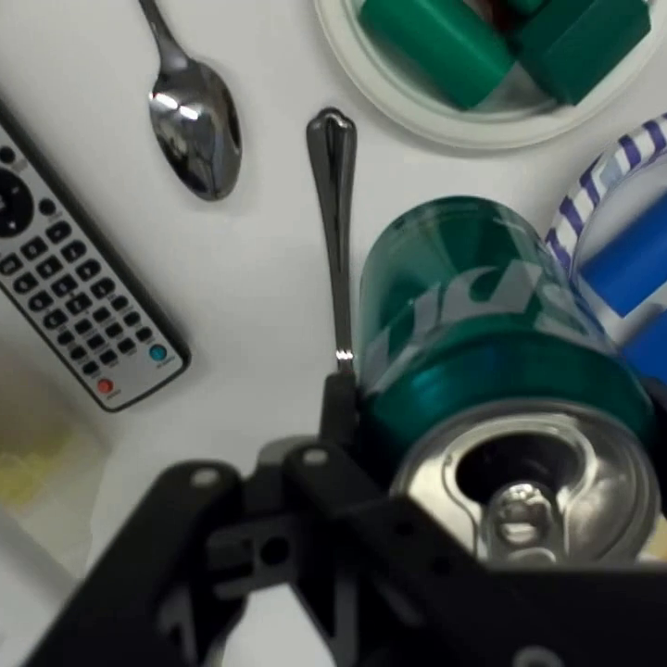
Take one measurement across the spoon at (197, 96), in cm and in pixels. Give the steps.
True span ≈ 3.3 cm
Edges: (149, 105), (229, 91)
Apparent span = √((229 - 149)² + (105 - 91)²) = 81 px
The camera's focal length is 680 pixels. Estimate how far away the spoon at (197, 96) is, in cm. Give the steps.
Depth = focal length × true span / apparent span = 680 × 3.3 / 81 = 27.7 cm
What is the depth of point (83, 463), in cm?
34.3
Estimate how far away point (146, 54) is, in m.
0.281
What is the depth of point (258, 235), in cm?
30.8
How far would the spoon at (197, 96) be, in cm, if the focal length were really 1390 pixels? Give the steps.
Depth = focal length × true span / apparent span = 1390 × 3.3 / 81 = 56.6 cm
